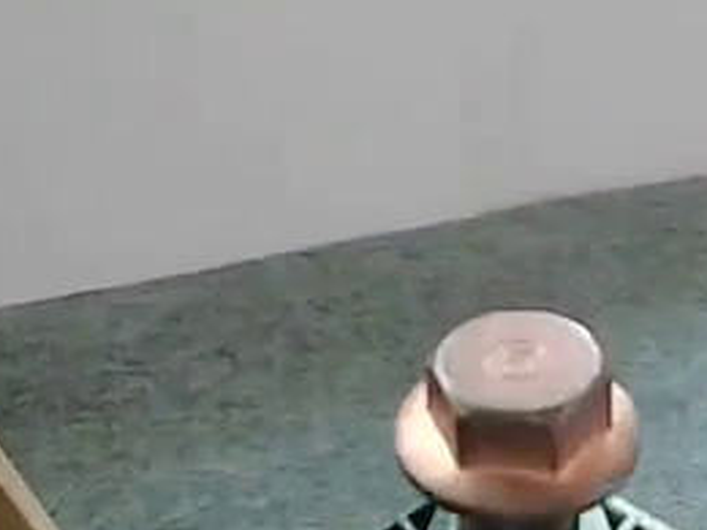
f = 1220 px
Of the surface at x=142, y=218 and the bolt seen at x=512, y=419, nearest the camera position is the bolt seen at x=512, y=419.
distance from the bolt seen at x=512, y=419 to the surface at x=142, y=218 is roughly 38 cm
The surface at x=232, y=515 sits 36 cm from the camera.
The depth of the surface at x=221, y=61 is 46 cm.
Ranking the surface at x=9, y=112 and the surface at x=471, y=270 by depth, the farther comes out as the surface at x=471, y=270.
